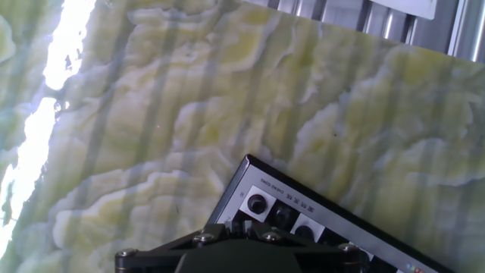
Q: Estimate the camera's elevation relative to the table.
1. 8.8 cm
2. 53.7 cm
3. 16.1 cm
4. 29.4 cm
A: 4
